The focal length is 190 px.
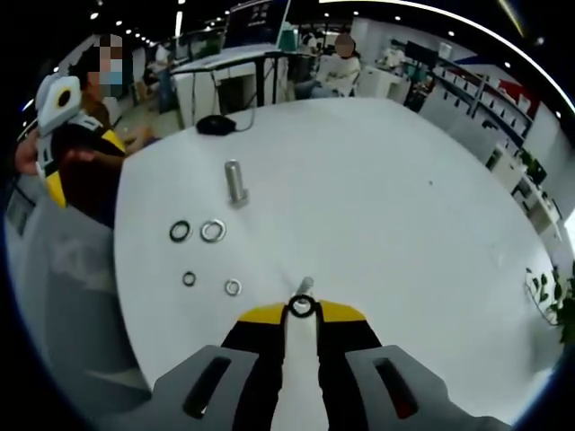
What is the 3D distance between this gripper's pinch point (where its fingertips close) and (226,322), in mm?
99

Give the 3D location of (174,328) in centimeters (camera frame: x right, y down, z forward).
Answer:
(-13.3, 12.1, 15.5)

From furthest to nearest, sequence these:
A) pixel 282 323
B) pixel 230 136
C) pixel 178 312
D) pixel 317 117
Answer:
pixel 317 117 > pixel 230 136 > pixel 178 312 > pixel 282 323

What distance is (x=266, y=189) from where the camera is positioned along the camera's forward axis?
11.35 inches

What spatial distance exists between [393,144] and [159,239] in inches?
21.68

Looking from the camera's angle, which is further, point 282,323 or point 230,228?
point 230,228

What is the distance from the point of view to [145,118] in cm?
254.7

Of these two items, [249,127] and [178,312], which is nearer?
[178,312]

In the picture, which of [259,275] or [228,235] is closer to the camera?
[259,275]

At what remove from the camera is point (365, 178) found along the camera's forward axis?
325mm

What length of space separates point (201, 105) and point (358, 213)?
206.7cm

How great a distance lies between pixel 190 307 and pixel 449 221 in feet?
1.450

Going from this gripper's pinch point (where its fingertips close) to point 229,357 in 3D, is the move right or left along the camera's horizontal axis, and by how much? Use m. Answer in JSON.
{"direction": "left", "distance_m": 0.027}

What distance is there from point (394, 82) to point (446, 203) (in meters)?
3.728

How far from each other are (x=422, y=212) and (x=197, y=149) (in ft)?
1.531

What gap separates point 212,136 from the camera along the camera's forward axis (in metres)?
0.388

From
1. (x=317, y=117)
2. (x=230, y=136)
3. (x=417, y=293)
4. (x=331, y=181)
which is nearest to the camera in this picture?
(x=417, y=293)

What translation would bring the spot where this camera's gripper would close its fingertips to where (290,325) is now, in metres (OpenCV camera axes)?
(-0.008, 0.048, 0.049)

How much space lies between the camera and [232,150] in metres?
0.353

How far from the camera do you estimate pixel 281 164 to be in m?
0.330

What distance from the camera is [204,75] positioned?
1315 mm

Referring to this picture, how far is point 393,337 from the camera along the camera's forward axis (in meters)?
0.165

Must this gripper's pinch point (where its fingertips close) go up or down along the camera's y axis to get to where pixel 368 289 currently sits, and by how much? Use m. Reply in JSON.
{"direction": "down", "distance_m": 0.021}

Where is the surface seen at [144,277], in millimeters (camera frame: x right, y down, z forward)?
(-197, 77, 183)

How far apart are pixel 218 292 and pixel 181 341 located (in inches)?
3.03

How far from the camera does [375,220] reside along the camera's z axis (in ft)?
0.875

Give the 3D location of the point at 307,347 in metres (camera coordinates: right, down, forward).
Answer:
(0.013, 0.129, 0.161)
